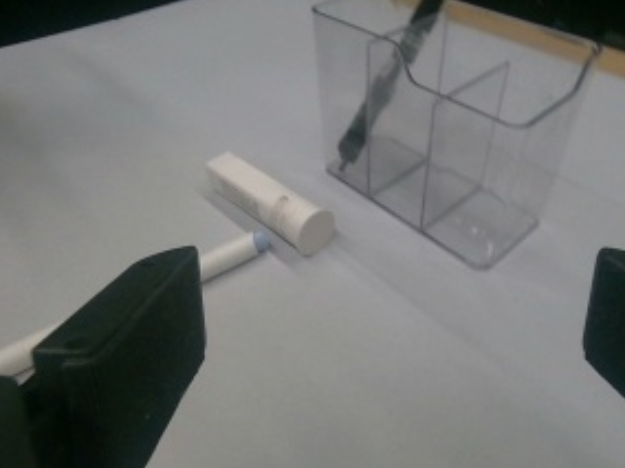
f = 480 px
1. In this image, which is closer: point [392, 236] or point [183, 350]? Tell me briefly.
Between point [392, 236] and point [183, 350], the one closer to the camera is point [183, 350].
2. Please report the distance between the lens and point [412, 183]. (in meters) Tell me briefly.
Relative to the camera, point [412, 183] sits at a depth of 0.247 meters.
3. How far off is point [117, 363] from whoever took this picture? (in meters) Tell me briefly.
The range from the camera to point [117, 363] is 0.065 meters.
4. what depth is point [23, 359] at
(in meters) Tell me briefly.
The depth of point [23, 359] is 0.213 meters.
